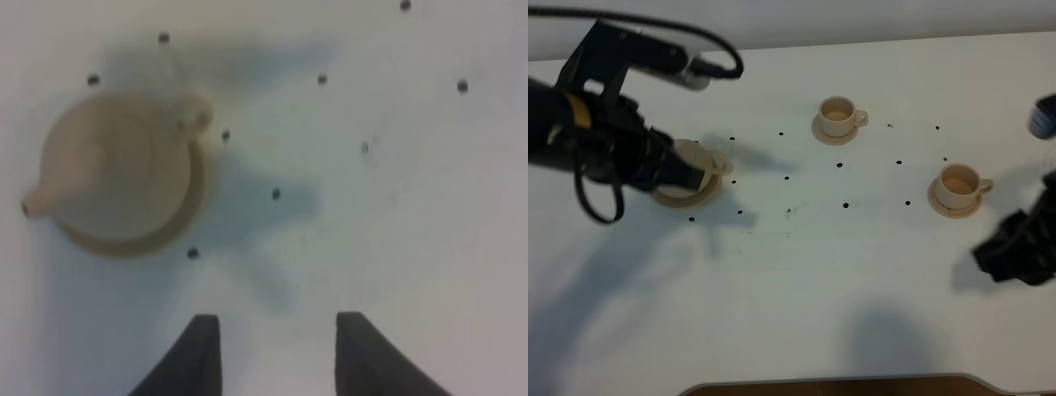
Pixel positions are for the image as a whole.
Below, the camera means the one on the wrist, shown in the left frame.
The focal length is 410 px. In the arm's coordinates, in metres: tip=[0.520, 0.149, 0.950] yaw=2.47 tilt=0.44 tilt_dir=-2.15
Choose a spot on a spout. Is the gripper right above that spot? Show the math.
Spout: pixel (32, 205)
Where the gripper would land: (275, 250)
Error right in the image ≈ -0.145 m
Error up in the image ≈ 0.032 m
Image right, in the arm's axes = (cos(yaw), sin(yaw)) = (cos(2.47), sin(2.47)) = (-0.783, 0.622)
Image up, in the arm's axes = (-sin(yaw), cos(yaw)) = (-0.622, -0.783)
Move = error right × image right + error up × image up = -0.145 × (-0.783, 0.622) + 0.032 × (-0.622, -0.783) = (0.094, -0.115) m
New position = tip + move = (0.520, 0.149) + (0.094, -0.115) = (0.614, 0.034) m
Length of the move = √(0.094² + (-0.115)²) = 0.149 m
Lined up (within 0.02 m)? 0.149 ≥ 0.02, so no
